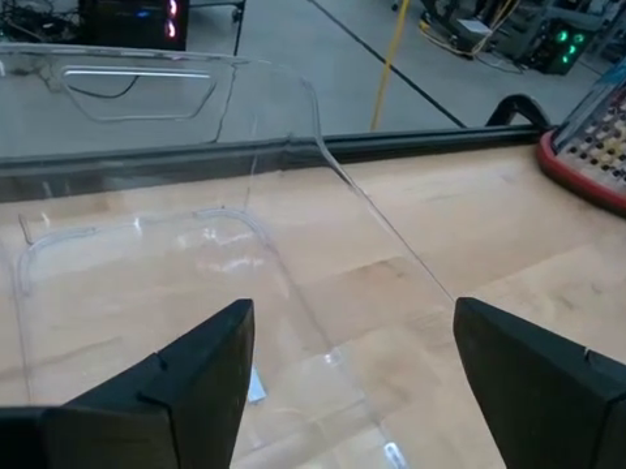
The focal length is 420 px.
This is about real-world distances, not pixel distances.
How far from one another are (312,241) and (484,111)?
3091 mm

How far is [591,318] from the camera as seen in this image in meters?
0.334

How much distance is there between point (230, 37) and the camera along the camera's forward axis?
8.944ft

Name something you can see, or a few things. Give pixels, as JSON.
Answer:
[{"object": "clear plastic container", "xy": [141, 235]}]

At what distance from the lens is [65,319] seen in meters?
0.213

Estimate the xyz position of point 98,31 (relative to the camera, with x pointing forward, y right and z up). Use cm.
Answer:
(206.4, -105.2, 99.3)

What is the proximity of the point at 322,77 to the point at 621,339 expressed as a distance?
8.513 ft

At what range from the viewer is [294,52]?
285.2cm

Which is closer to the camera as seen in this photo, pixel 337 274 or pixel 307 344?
pixel 307 344

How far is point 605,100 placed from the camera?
1.469 ft

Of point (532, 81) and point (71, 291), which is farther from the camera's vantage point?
point (532, 81)

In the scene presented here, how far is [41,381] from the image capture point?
0.621 ft

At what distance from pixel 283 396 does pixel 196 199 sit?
0.508ft

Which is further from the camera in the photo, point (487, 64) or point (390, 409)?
point (487, 64)

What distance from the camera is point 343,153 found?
395mm

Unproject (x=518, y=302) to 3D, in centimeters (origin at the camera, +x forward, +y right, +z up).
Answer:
(32.4, 15.8, -5.3)

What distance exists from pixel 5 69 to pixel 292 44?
9.913ft

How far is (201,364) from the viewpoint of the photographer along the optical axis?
0.232 ft
